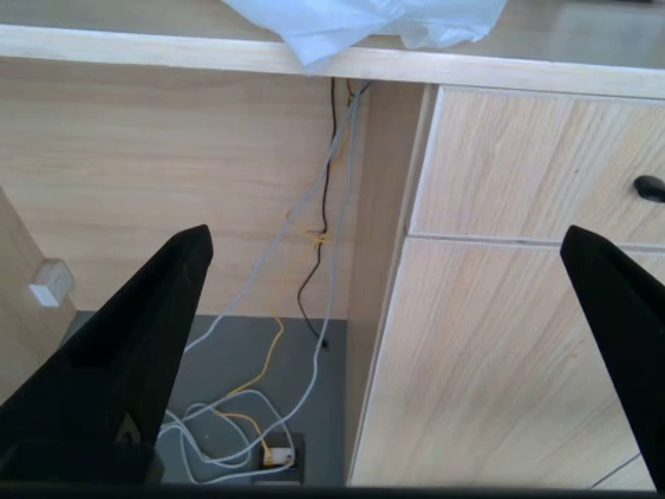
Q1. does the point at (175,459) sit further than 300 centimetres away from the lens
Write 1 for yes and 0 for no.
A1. 0

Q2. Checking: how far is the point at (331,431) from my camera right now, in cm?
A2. Approximately 113.0 centimetres.

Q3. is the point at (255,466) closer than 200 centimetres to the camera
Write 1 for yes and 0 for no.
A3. 1

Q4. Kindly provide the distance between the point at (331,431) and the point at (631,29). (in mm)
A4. Approximately 1032 millimetres.

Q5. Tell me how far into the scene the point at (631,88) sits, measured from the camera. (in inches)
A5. Approximately 11.5 inches.

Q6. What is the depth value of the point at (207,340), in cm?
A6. Approximately 128.7 centimetres.

